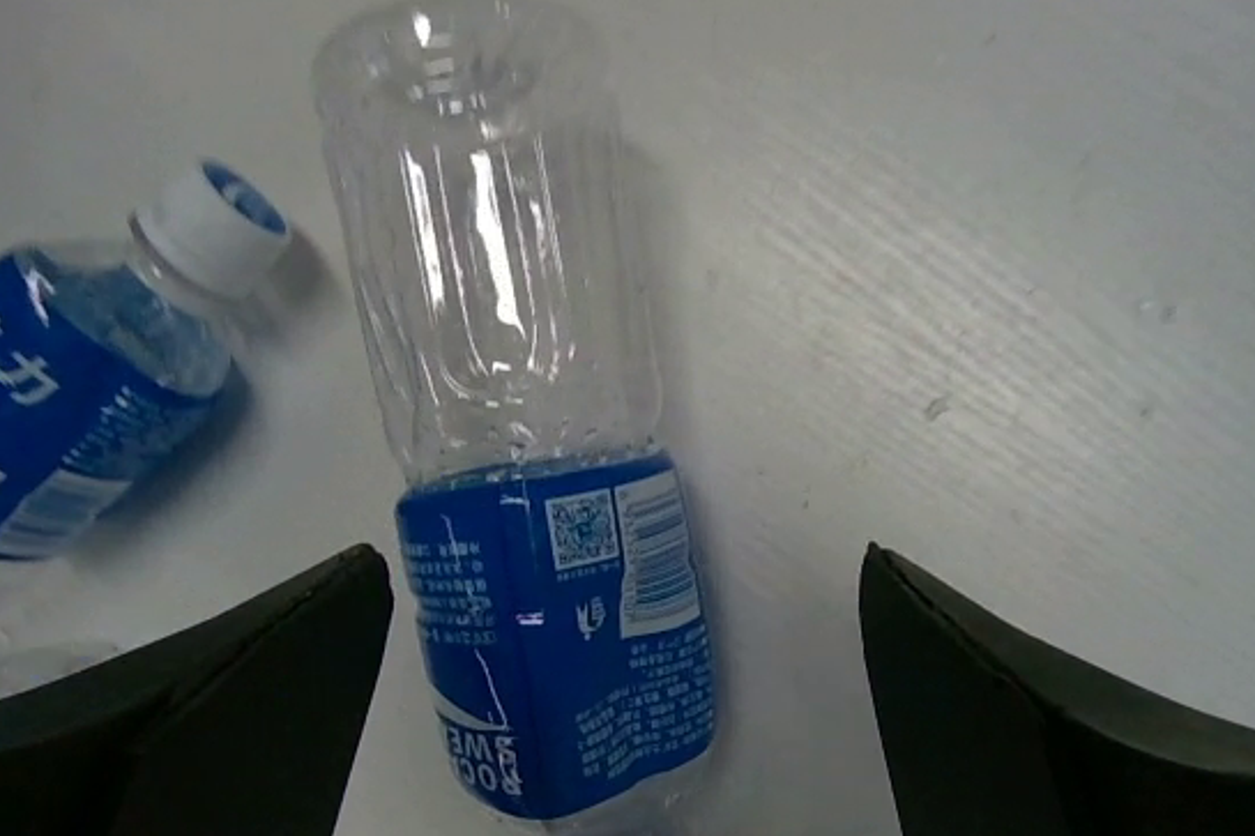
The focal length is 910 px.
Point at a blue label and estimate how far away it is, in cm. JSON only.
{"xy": [565, 639], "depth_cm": 17.4}
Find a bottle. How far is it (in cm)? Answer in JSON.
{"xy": [468, 118], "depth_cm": 24.8}
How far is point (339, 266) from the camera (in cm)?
25.7
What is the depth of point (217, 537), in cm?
26.4
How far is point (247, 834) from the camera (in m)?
0.098
